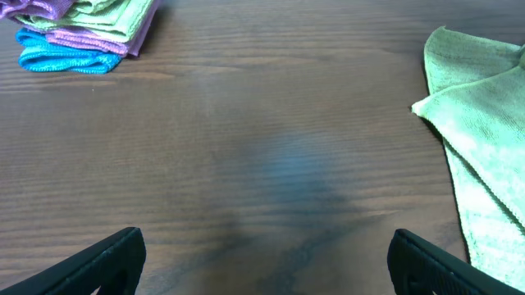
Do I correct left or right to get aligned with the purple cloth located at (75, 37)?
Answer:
left
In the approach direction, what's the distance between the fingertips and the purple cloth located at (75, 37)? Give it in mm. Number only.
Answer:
207
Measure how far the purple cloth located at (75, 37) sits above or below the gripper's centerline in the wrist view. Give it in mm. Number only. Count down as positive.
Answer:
-57
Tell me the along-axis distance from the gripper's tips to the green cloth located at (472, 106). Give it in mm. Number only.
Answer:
178
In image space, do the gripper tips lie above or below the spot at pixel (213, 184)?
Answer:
below
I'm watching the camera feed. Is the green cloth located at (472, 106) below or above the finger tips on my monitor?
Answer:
above
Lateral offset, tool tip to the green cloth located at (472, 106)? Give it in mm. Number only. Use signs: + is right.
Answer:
203
